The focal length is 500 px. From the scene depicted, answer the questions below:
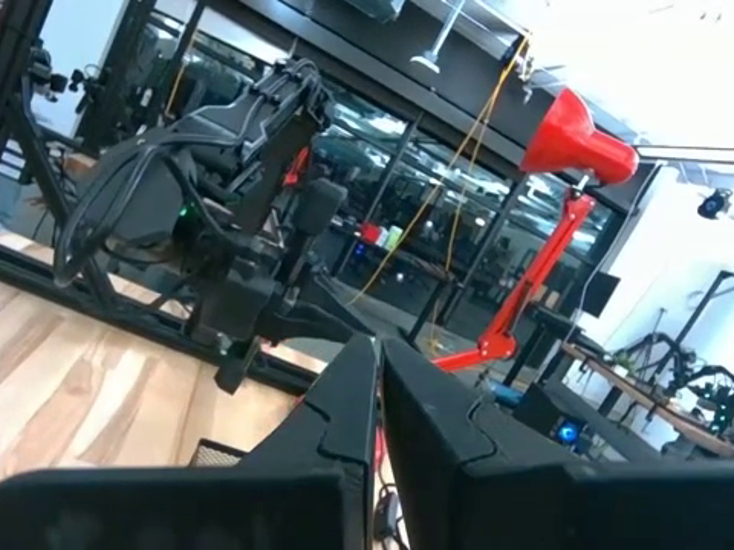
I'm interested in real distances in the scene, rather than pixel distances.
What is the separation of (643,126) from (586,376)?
2193mm

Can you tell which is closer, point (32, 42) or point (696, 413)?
point (32, 42)

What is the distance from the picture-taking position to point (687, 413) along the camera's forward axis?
320.0 centimetres

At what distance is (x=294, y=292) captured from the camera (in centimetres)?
38.2

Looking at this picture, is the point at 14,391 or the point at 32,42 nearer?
the point at 14,391

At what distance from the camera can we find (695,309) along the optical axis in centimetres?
404.9

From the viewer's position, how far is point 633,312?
4.323m

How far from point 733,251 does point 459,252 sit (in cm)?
210.8

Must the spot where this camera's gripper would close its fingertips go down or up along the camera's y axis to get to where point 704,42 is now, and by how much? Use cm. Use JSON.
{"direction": "up", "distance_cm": 143.1}

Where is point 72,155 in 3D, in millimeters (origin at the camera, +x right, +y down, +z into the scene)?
(-964, -393, 1575)

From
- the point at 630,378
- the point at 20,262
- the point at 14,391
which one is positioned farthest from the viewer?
the point at 630,378

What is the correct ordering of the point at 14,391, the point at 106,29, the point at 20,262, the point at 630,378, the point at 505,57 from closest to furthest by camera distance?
1. the point at 14,391
2. the point at 20,262
3. the point at 106,29
4. the point at 630,378
5. the point at 505,57

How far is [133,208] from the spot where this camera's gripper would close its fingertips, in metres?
0.244

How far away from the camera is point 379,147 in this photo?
424.4cm

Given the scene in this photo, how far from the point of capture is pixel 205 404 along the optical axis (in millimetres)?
619

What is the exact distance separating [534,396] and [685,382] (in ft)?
3.108

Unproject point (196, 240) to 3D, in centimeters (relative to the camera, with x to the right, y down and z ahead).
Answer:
(-11.9, -2.4, 34.1)

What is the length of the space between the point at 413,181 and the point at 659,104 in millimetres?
1945

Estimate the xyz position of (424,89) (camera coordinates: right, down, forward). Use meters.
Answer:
(0.478, -1.570, 4.233)

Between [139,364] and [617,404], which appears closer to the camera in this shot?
[139,364]

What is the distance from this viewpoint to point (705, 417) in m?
3.177

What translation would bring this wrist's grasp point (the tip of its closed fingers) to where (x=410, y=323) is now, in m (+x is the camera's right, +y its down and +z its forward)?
(0.383, 0.418, 4.465)

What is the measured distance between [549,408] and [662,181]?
2.548m

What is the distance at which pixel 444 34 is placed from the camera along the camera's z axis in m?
4.118

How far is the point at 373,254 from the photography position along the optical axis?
440.0 cm

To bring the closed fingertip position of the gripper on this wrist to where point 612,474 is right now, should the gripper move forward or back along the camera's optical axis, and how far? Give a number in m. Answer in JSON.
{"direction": "back", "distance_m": 0.072}

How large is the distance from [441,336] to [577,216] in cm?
400.9
